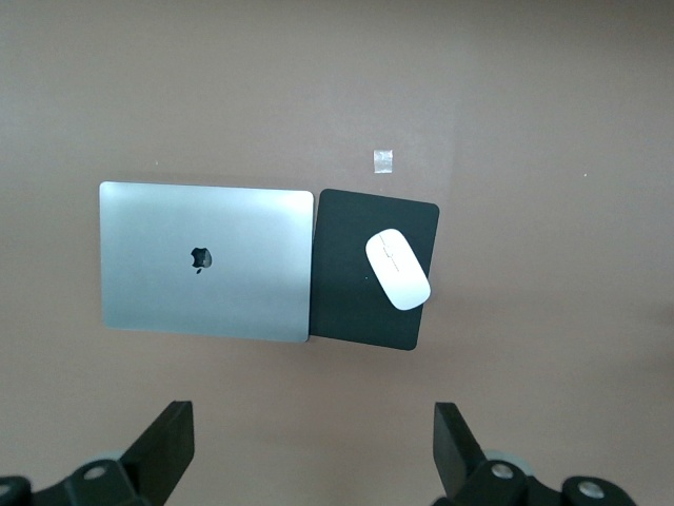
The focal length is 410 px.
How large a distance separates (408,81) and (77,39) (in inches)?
17.91

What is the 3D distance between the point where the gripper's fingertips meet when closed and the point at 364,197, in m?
0.42

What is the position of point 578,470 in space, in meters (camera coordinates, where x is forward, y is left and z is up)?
(0.581, -0.342, -0.306)

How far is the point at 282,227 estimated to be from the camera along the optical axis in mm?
557

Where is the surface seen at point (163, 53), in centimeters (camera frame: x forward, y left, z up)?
(54.9, 23.9, 27.7)

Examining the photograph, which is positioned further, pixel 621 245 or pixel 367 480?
pixel 367 480

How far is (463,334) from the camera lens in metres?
0.57

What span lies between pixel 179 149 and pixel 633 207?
0.61 metres

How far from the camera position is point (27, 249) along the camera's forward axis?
0.60 metres

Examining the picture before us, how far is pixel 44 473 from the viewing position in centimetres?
64.7

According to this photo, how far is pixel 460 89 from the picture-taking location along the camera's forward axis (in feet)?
1.73

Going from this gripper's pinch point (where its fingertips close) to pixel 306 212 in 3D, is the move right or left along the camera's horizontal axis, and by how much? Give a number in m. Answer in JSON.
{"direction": "left", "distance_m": 0.035}

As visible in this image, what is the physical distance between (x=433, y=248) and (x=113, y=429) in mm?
559

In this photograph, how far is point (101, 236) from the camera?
1.902 feet

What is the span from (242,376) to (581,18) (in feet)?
2.16

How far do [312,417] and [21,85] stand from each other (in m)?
0.63

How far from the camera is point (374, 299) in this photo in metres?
0.57

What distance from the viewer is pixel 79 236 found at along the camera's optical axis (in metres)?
0.59

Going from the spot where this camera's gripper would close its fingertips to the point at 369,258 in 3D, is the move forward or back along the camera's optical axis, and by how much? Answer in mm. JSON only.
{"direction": "forward", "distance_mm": 385}

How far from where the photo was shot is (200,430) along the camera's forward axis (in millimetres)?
617

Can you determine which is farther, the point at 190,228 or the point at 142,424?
the point at 142,424

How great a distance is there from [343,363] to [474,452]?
1.585 ft

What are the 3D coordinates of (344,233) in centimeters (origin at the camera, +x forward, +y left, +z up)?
(56.1, -0.6, 3.3)

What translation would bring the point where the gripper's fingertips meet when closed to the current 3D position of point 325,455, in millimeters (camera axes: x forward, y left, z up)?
(442, 11, -234)

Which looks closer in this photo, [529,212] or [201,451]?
[529,212]
